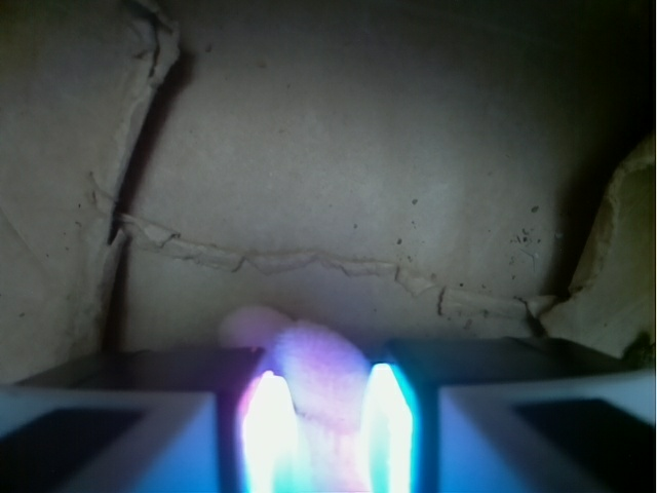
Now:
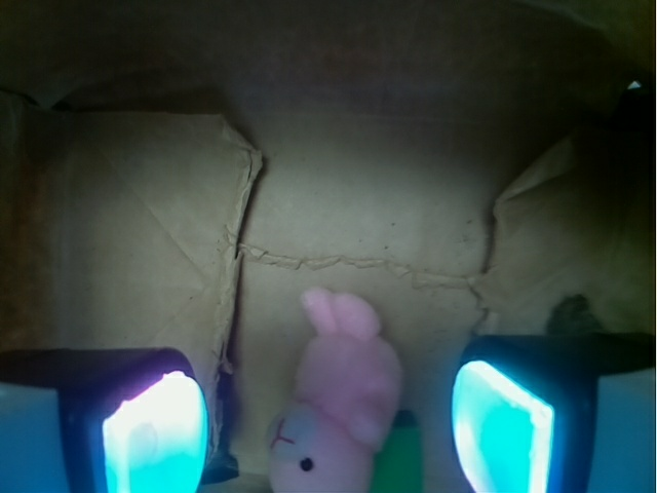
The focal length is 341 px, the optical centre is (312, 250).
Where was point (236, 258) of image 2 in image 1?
[111, 242]
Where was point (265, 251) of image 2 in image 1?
[174, 232]
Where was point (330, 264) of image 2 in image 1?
[297, 265]
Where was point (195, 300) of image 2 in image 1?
[30, 320]
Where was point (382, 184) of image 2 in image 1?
[402, 127]
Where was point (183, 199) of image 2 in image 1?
[18, 120]
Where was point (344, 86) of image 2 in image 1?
out of view
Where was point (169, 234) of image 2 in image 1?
out of view
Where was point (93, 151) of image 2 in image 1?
out of view
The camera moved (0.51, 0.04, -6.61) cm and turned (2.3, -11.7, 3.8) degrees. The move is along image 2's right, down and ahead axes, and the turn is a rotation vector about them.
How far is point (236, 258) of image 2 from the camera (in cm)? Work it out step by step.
In image 1: (111, 242)
Lens distortion: small
Corrected for the turn = (111, 242) rotated by (-2.3, 11.7, -3.8) degrees = (196, 266)
Shift in x = 196 − 236 = -40 px
Pixels from centre = 196 − 312 = -116 px
Depth = (focal length × move right − pixels from centre × move ahead) / shift = (341 × 0.51 − (-116) × (-6.61)) / (-40) = (173.91 − 766.76) / (-40) = -592.85 / (-40) = 14.8 cm
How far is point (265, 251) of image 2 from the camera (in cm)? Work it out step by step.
In image 1: (174, 232)
Lens distortion: small
Corrected for the turn = (174, 232) rotated by (-2.3, 11.7, -3.8) degrees = (249, 253)
Shift in x = 249 − 265 = -16 px
Pixels from centre = 249 − 312 = -63 px
Depth = (focal length × move right − pixels from centre × move ahead) / shift = (341 × 0.51 − (-63) × (-6.61)) / (-16) = (173.91 − 416.43) / (-16) = -242.52 / (-16) = 15.2 cm
